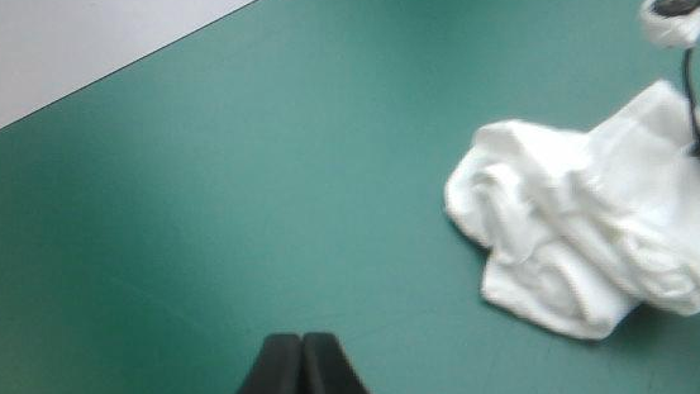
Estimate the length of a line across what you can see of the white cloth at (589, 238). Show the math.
Actual span ≈ 15.4 cm
Opposite edges: (562, 131), (613, 328)
Span in pixels = sqrt((613 - 562)^2 + (328 - 131)^2) = 203 px
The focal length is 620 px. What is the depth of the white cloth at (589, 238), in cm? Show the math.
Depth = focal length * actual span / span in pixels = 620 * 15.4 / 203 = 47.0 cm
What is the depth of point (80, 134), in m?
0.61
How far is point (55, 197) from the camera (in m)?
0.58
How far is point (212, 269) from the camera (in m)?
0.52
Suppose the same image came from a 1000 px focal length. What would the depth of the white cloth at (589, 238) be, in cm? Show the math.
Depth = focal length * actual span / span in pixels = 1000 * 15.4 / 203 = 75.9 cm
